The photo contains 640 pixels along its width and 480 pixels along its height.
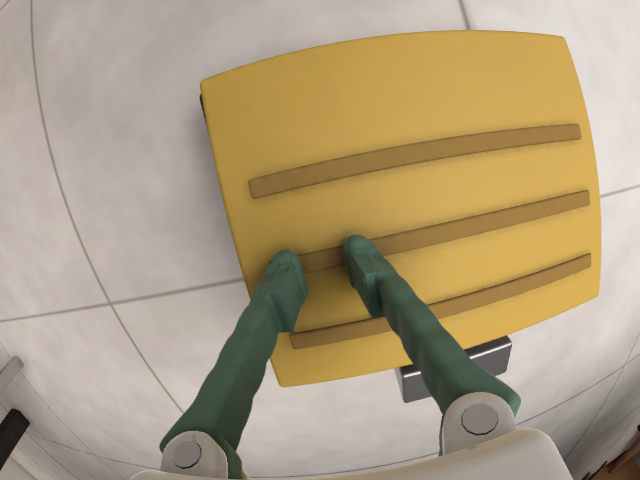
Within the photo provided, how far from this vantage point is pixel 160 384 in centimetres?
39.9

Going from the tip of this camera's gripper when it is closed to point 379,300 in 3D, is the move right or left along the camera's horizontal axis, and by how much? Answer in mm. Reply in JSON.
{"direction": "right", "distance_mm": 25}

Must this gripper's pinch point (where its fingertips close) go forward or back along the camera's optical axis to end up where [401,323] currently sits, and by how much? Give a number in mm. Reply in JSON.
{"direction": "back", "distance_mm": 68}

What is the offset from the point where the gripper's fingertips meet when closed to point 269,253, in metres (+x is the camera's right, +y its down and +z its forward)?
(-0.033, -0.008, 0.006)

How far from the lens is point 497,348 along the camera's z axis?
207mm

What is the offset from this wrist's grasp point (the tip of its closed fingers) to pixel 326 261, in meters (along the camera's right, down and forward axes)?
(0.001, -0.004, 0.001)

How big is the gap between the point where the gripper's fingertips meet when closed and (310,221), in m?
0.028

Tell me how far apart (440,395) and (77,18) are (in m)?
0.461

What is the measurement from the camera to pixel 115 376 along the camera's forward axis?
399mm

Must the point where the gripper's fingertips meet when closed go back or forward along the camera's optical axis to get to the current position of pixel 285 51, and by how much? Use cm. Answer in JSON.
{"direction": "forward", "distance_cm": 6.3}

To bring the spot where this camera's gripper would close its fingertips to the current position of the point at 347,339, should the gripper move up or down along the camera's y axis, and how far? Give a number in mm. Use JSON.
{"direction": "down", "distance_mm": 47}

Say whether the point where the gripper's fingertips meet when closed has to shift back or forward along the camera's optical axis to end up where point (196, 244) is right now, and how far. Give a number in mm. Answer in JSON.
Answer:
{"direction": "forward", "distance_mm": 134}

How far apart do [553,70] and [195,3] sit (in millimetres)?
319

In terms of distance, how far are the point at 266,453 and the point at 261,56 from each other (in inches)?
24.53

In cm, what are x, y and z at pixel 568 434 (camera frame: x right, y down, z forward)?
(74.5, 58.3, 55.1)

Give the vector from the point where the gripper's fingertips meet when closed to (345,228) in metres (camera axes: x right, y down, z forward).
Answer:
(0.012, -0.023, 0.001)

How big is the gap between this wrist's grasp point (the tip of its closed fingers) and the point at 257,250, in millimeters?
42

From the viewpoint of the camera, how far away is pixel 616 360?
17.05 inches

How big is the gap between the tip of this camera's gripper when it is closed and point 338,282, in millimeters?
15

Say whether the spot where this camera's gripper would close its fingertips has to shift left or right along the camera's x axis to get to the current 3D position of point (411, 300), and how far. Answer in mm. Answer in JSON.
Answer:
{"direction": "right", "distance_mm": 33}
